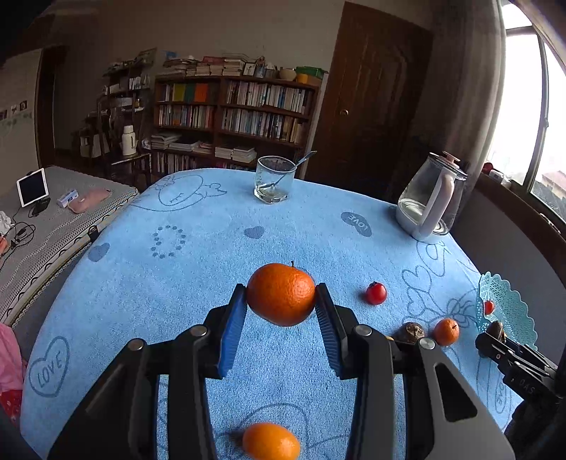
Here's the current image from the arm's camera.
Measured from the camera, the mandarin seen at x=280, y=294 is 10.3 cm away.
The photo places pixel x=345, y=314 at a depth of 8.9 cm.
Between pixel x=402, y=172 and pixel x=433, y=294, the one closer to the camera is pixel x=433, y=294.
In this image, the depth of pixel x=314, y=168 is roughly 197.2 cm.
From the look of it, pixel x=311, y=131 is 176.7 cm from the camera.
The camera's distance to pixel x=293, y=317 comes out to 10.4 cm.
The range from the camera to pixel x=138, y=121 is 162.2 cm.
